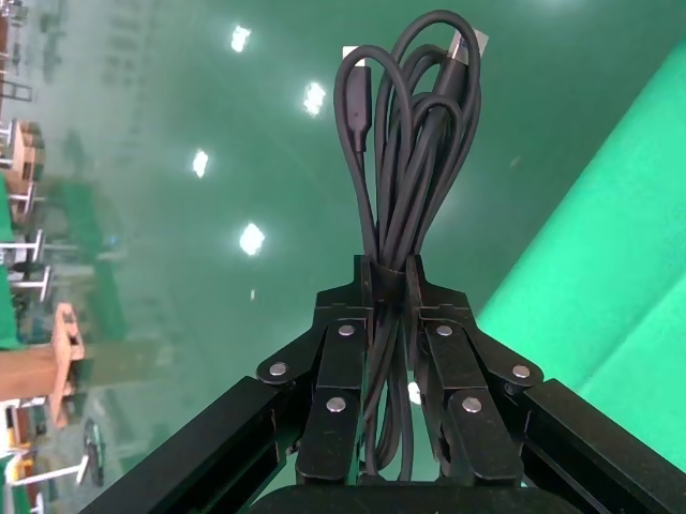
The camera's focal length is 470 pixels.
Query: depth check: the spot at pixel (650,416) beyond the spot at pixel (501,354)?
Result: Yes.
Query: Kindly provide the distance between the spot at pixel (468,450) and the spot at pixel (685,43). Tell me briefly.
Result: approx 15.0 in
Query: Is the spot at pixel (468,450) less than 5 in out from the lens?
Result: Yes.
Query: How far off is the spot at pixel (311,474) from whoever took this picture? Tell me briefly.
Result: Somewhere near 3.1 in.
